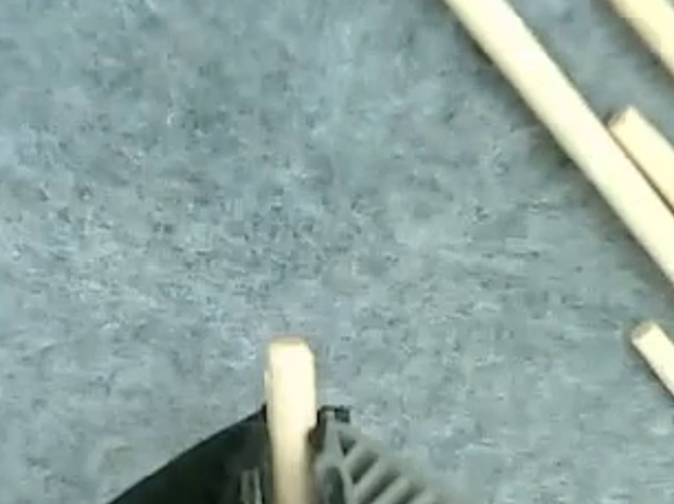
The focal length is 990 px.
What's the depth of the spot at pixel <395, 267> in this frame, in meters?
0.149m from the camera.
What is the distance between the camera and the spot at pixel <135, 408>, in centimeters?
Depth: 16.3cm.
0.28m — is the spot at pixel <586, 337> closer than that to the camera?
Yes
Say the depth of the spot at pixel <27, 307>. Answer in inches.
Close to 6.1in.
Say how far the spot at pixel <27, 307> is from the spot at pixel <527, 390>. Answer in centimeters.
Estimated: 8.0cm.
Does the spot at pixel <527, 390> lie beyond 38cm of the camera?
No
